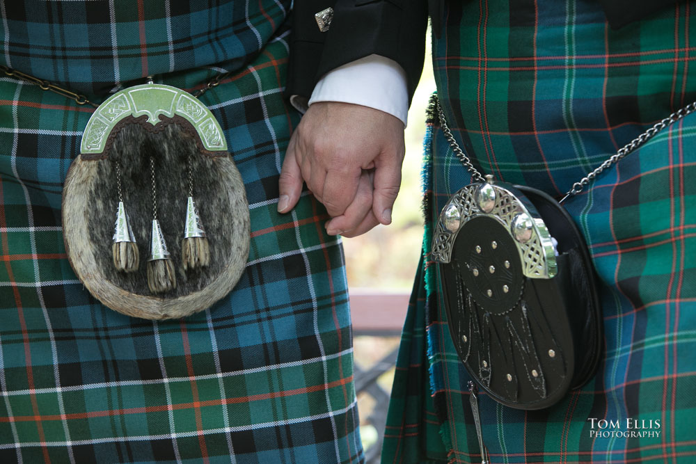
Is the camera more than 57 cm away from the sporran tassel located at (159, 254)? Yes
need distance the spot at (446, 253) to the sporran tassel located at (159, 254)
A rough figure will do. 27 cm
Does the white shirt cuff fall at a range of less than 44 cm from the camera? No
